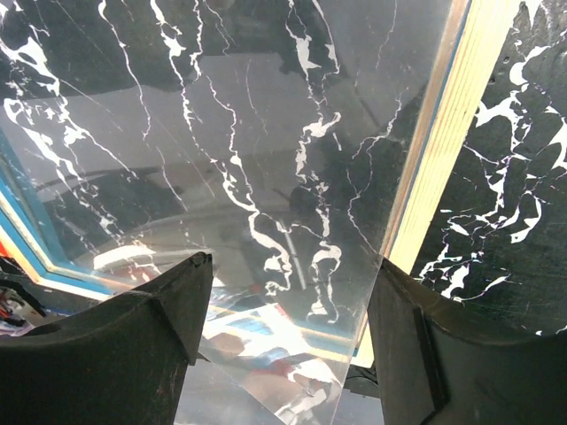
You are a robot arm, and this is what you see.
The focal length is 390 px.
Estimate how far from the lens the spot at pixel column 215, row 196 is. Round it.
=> Roughly 26 cm
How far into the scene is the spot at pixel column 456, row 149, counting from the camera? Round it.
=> Roughly 17 cm
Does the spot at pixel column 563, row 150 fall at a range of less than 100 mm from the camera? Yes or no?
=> No
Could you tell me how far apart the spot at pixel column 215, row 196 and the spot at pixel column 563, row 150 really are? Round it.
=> Roughly 20 cm
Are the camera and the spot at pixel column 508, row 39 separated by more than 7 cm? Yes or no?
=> Yes
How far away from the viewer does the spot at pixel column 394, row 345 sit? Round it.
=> Roughly 10 cm
